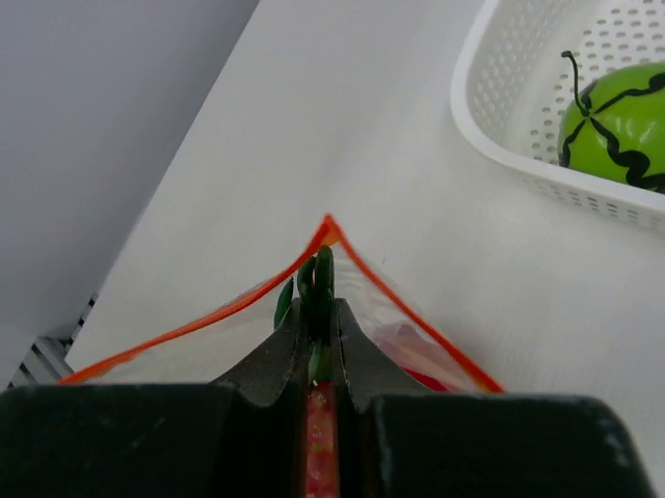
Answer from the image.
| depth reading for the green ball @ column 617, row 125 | 22.1 cm |
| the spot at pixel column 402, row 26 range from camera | 43.2 cm |
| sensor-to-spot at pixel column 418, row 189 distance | 35.9 cm |
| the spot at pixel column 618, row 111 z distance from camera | 22.0 cm |
